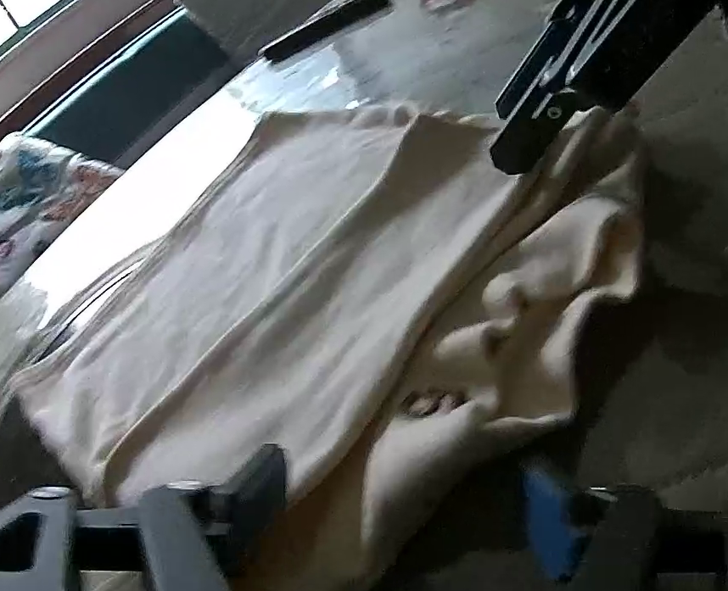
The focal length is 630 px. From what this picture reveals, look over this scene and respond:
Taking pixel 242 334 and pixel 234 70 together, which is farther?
pixel 234 70

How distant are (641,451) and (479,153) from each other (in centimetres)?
17.0

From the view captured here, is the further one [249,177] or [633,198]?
[249,177]

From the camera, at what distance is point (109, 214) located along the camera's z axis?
590 mm

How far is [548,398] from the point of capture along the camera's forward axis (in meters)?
0.174

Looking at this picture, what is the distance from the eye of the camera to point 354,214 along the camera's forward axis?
290 mm

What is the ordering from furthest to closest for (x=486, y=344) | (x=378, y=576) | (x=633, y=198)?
(x=633, y=198)
(x=486, y=344)
(x=378, y=576)

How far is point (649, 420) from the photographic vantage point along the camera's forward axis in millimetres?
162

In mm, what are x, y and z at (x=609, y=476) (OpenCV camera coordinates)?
(66, 49, 156)

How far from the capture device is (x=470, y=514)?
0.170 meters

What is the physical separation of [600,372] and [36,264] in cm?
61.2

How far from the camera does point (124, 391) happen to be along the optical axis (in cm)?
31.9

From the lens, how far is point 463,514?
0.560 ft

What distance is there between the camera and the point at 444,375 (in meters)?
0.193

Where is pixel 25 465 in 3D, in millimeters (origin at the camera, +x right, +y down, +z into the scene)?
(-206, 101, 333)

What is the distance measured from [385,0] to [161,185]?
0.337 meters

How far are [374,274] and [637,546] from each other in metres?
0.187

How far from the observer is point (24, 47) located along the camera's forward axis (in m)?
2.252

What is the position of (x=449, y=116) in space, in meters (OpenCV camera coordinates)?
(0.041, -0.087, 0.297)

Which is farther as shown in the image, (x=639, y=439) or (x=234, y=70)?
(x=234, y=70)

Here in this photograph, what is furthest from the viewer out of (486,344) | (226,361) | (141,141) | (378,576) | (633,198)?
(141,141)

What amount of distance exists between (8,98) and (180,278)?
8.062 ft

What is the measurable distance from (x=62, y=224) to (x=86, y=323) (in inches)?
49.88
